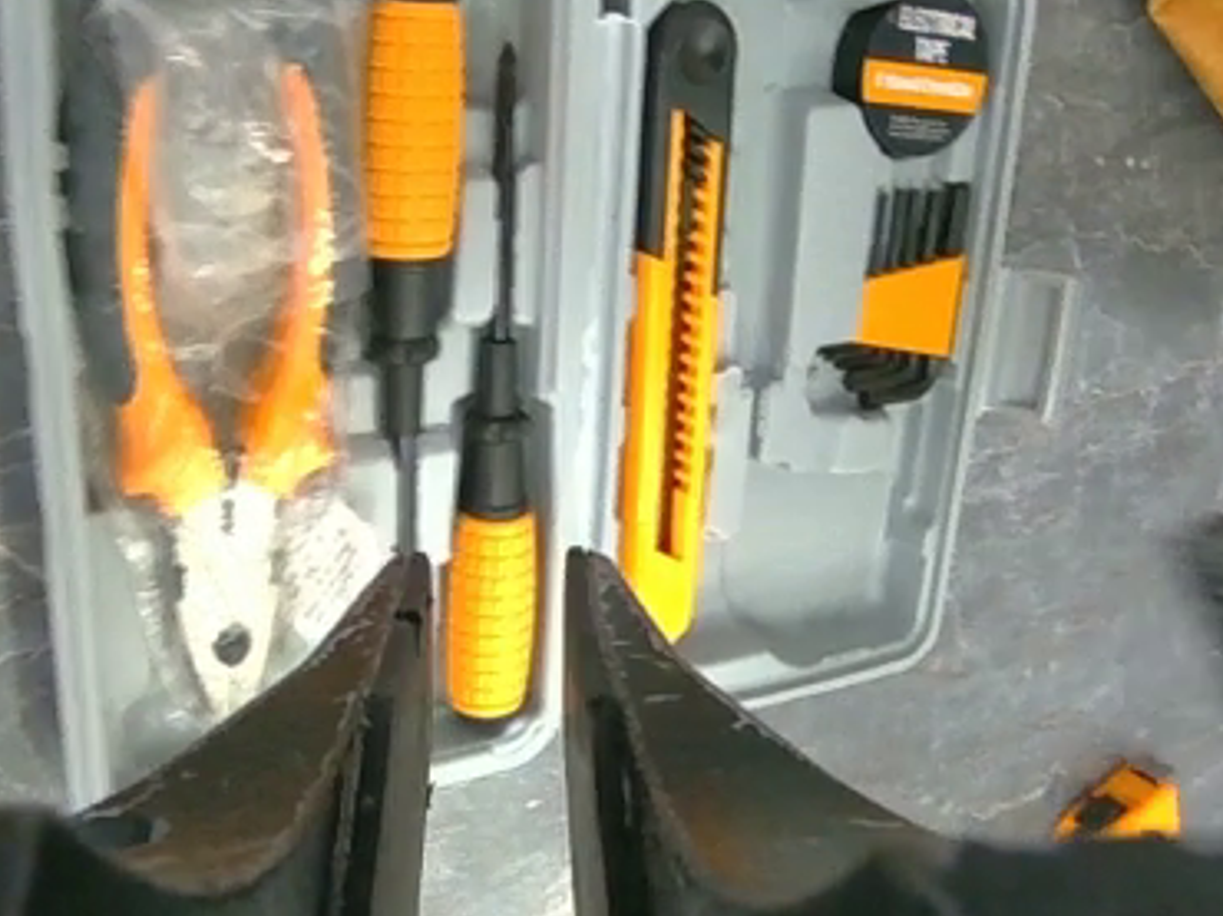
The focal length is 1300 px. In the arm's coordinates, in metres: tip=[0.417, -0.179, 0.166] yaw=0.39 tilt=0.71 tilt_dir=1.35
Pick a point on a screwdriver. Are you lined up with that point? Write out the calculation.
Screwdriver: pixel (414, 21)
Going straight down, the gripper lands at: (212, 353)
Error right in the picture ≈ 0.046 m
Error up in the picture ≈ 0.063 m
Picture right, in the arm's axes = (cos(yaw), sin(yaw)) = (cos(0.39), sin(0.39)) = (0.925, 0.380)
Picture up, in the arm's axes = (-sin(yaw), cos(yaw)) = (-0.380, 0.925)
Move = error right · picture right + error up · picture up = 0.046 · (0.925, 0.380) + 0.063 · (-0.380, 0.925) = (0.019, 0.076) m
Target = tip + move = (0.417, -0.179) + (0.019, 0.076) = (0.436, -0.103) m
Length of the move = √(0.019² + 0.076²) = 0.078 m
Lined up (within 0.02 m)? 0.078 ≥ 0.02, so no
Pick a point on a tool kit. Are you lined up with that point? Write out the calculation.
Tool kit: pixel (437, 252)
Going straight down, the gripper lands at: (212, 353)
Error right in the picture ≈ 0.050 m
Error up in the picture ≈ 0.016 m
Picture right, in the arm's axes = (cos(yaw), sin(yaw)) = (cos(0.39), sin(0.39)) = (0.925, 0.380)
Picture up, in the arm's axes = (-sin(yaw), cos(yaw)) = (-0.380, 0.925)
Move = error right · picture right + error up · picture up = 0.050 · (0.925, 0.380) + 0.016 · (-0.380, 0.925) = (0.040, 0.034) m
Target = tip + move = (0.417, -0.179) + (0.040, 0.034) = (0.457, -0.145) m
Length of the move = √(0.040² + 0.034²) = 0.052 m
Lined up (within 0.02 m)? 0.052 ≥ 0.02, so no
